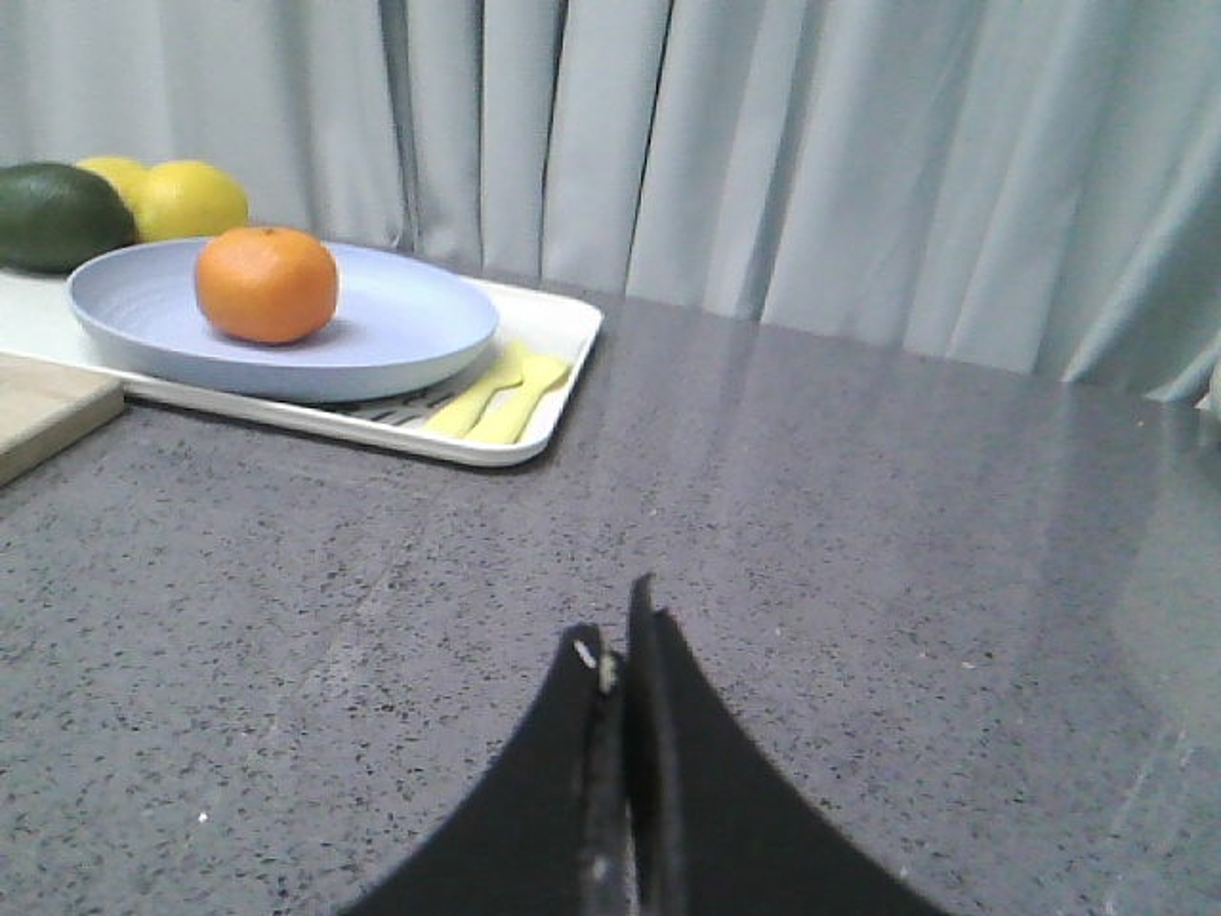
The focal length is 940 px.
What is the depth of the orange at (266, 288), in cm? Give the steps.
Actual size ~ 6.1 cm
Opposite edges: (266, 228), (266, 342)
Size in pixels = 342 - 228 = 114 px
Distance from the camera = focal length * actual size / size in pixels = 940 * 6.1 / 114 = 50.3 cm
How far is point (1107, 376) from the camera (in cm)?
72.6
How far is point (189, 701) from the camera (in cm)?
28.1
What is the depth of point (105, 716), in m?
0.27
